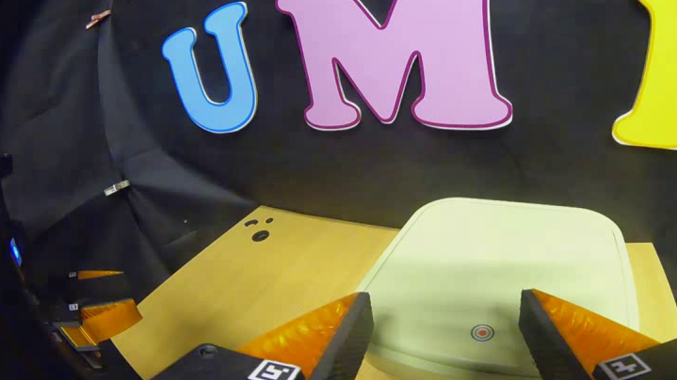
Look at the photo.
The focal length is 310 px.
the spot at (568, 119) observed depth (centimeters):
30
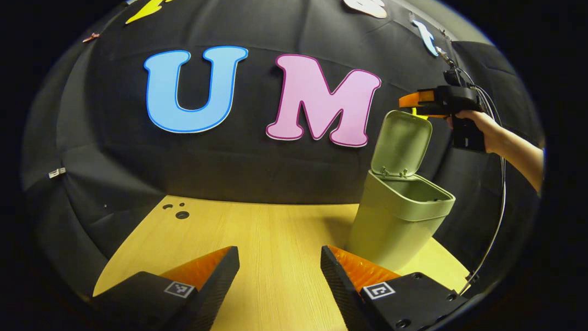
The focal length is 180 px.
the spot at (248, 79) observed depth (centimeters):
42
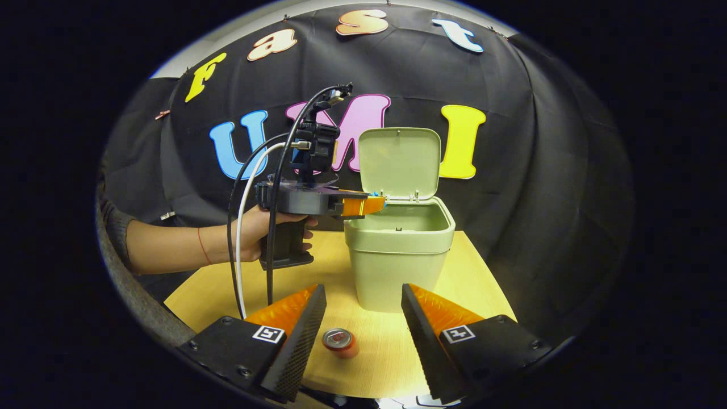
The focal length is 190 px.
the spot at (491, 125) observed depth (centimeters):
45
